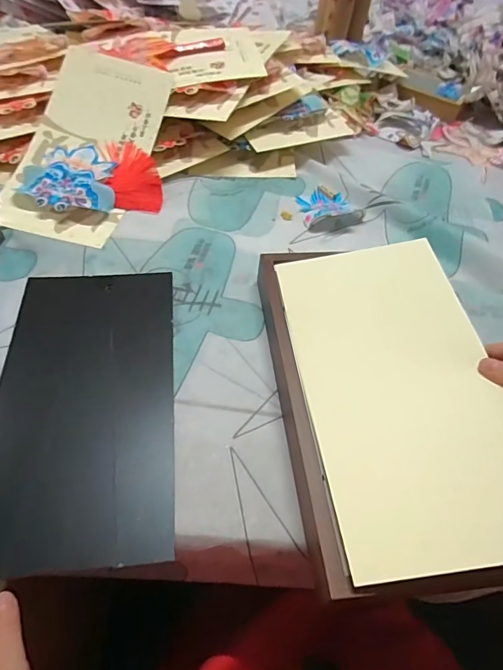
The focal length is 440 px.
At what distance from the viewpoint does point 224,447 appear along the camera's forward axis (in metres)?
0.41

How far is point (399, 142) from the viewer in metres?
0.81

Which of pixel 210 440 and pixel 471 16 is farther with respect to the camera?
pixel 471 16

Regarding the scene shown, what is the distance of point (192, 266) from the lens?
55.6cm

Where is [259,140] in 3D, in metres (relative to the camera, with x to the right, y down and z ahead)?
(0.013, -0.320, 0.713)

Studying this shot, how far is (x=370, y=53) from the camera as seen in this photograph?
0.88 meters

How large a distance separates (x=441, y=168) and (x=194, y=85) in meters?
0.42

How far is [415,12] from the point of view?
1.27m

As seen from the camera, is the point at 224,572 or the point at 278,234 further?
the point at 278,234

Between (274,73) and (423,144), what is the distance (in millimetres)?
309

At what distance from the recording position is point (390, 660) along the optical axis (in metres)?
0.43

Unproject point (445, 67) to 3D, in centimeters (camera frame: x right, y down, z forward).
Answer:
(46.0, -63.6, 103.4)

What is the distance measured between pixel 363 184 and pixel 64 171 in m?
0.45

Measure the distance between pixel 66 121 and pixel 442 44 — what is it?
95.2 centimetres

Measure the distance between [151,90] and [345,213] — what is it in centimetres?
35.9

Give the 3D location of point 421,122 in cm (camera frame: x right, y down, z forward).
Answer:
(33.4, -42.0, 85.9)

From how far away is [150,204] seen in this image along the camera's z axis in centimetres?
63.1

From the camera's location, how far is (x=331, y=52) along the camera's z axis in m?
0.87

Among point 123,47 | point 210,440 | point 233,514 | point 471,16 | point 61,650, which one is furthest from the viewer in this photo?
point 471,16

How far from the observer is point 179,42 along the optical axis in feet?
2.34

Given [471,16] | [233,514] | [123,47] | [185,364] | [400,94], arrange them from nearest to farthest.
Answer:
[233,514] < [185,364] < [123,47] < [400,94] < [471,16]

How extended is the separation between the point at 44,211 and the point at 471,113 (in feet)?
2.83

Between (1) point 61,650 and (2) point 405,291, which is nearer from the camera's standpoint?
(2) point 405,291
